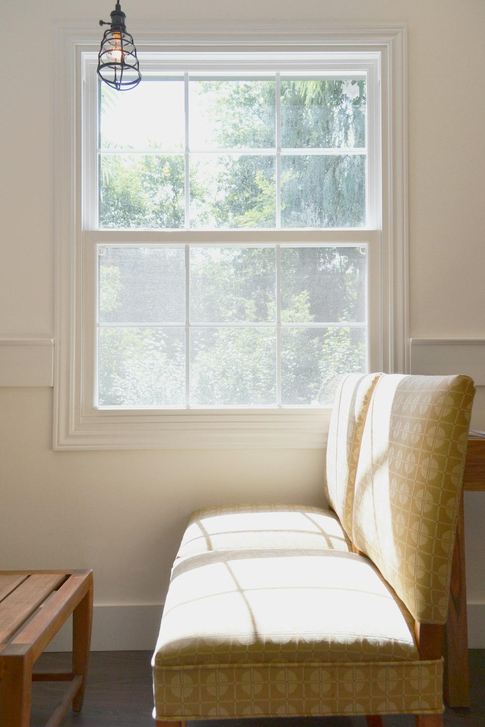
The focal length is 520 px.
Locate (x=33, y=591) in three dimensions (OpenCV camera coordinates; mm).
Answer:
(-607, 661, 1516)

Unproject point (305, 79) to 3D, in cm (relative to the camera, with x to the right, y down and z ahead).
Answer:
(27, -122, 226)

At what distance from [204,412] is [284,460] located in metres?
0.38

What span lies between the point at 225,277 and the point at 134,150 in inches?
26.2

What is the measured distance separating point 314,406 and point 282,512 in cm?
49

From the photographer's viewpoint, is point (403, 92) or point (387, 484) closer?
point (387, 484)

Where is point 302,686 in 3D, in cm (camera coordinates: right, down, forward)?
(12, 66, 107)

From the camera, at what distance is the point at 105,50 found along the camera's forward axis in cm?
152

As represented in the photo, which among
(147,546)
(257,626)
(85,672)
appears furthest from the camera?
(147,546)

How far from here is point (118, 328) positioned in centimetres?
220

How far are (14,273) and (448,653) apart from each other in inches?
83.3

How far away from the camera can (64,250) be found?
214 cm

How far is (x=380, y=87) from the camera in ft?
7.15

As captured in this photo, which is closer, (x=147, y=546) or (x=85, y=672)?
(x=85, y=672)

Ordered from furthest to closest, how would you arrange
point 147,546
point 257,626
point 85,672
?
point 147,546 → point 85,672 → point 257,626

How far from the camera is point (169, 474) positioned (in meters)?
2.14

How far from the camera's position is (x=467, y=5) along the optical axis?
2.17 metres

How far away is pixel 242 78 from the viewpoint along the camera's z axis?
88.9 inches

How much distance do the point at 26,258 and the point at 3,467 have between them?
861 mm

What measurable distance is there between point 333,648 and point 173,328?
143cm

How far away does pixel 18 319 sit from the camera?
213cm

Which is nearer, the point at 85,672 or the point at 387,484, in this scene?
the point at 387,484

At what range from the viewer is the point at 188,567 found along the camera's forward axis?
57.4 inches
